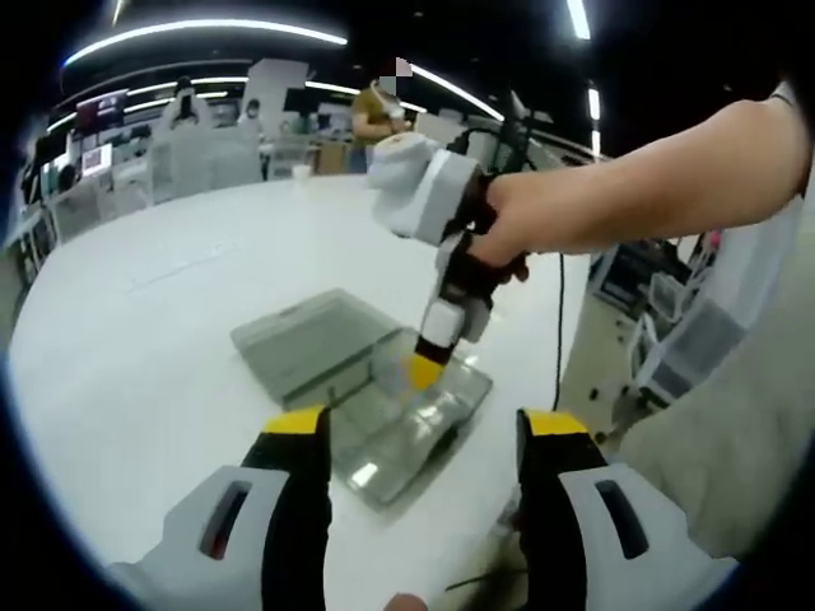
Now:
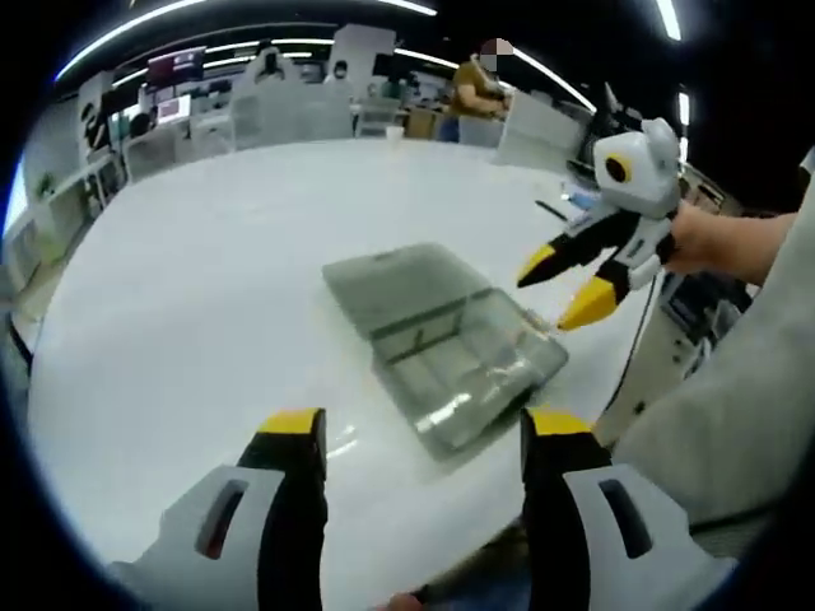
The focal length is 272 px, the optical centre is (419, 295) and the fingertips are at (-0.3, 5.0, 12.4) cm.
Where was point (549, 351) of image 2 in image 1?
[472, 381]
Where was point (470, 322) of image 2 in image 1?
[382, 368]
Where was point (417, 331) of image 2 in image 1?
[328, 388]
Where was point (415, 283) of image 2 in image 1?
[322, 336]
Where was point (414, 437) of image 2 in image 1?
[347, 491]
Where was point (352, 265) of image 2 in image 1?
[260, 325]
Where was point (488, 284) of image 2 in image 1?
[395, 324]
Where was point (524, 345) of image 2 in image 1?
[444, 380]
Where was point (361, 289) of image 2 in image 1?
[270, 350]
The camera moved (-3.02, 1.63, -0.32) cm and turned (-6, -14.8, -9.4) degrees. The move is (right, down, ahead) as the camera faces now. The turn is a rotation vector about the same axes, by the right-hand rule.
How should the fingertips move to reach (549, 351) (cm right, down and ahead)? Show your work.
Same point in image 1: (472, 381)
Lens distortion: small
With the camera's turn undone = (472, 381) rotated by (6, 14.8, 9.4) degrees = (534, 370)
Disparity in y = 370 - 351 = 19 px
Pixels from centre = 370 - 295 = 75 px
Depth = (focal length * move down - pixels from centre * move ahead) / disparity = (272 * 1.63 - 75 * (-0.32)) / 19 = (443.36 - (-24)) / 19 = 467.36 / 19 = 24.6 cm
Right of the camera ≈ 13.0 cm
Down from the camera ≈ 5.7 cm
From the fingertips = (right, down, depth) - fingertips = (13.0, 5.7, 24.6) - (-0.3, 5.0, 12.4) = (13.3, 0.7, 12.2) cm
If I closed now, would that point be between the fingertips? no
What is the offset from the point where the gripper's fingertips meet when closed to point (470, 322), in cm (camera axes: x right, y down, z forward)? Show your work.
Same point in image 1: (382, 368)
Lens distortion: too large to triangulate
Depth by eye ≈ 30.6 cm
Right of the camera ≈ 5.8 cm
Down from the camera ≈ 3.2 cm
From the fingertips = (right, down, depth) - fingertips = (5.8, 3.2, 30.6) - (-0.3, 5.0, 12.4) = (6.1, -1.8, 18.2) cm
If I closed now, would that point be between the fingertips? no
